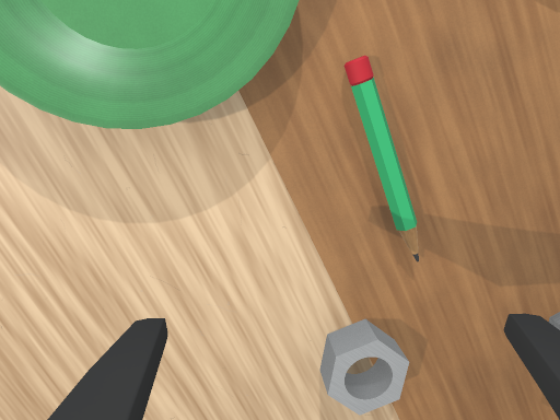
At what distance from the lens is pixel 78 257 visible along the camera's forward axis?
0.20 metres

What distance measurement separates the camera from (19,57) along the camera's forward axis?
159mm

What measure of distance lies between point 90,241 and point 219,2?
0.401ft

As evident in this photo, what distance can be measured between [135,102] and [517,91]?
0.18m

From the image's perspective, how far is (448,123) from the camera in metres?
0.20

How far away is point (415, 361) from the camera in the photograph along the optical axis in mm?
235

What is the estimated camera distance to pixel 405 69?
0.19 metres

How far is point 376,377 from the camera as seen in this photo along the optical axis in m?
0.22

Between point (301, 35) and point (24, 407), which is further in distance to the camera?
point (24, 407)

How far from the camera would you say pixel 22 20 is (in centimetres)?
16.1

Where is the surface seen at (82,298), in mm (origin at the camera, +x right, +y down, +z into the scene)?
(-97, 43, 204)

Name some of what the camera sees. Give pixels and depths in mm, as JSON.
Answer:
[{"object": "nut", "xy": [371, 381], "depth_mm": 224}, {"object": "pencil", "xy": [383, 149], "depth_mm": 190}]

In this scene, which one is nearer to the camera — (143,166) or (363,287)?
(143,166)

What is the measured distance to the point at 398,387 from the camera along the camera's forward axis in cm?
21.3

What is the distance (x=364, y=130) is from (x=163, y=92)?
0.09 metres

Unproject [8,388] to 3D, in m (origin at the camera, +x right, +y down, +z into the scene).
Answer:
(-0.139, 0.091, 0.213)

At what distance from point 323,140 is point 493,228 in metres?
0.10
